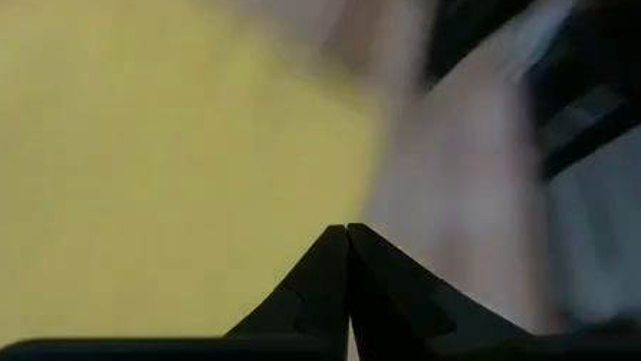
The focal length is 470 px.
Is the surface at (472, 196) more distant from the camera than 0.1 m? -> yes
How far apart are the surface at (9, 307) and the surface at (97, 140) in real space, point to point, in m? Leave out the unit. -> 0.07
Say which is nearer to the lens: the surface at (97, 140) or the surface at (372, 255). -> surface at (372, 255)
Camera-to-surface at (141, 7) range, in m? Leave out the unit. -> 0.24
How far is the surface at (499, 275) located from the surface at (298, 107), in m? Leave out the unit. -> 0.15
